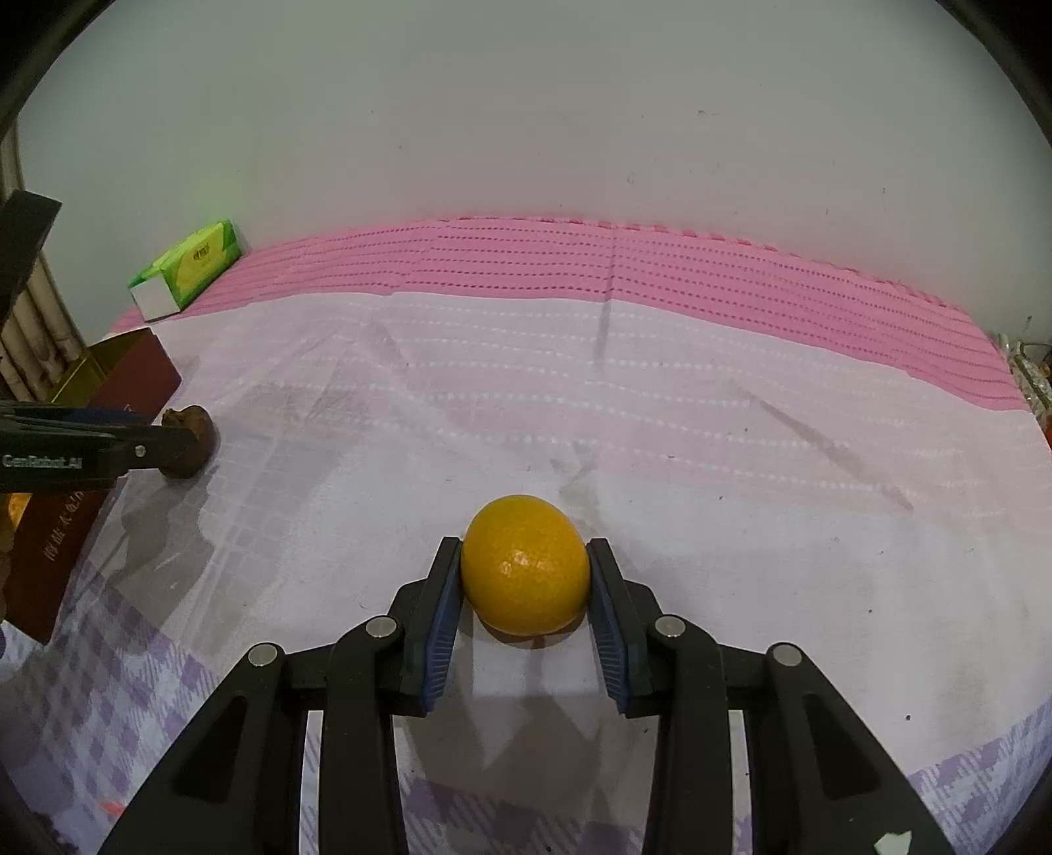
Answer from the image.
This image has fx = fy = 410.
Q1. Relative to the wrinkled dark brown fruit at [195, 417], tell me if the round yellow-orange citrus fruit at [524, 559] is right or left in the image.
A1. Right

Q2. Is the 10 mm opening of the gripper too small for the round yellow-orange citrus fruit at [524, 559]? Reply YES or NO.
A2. YES

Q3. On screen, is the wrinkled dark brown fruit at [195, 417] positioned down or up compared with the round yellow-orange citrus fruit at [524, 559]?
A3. Up

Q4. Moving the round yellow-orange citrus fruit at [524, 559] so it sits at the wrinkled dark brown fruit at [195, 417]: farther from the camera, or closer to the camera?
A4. Farther

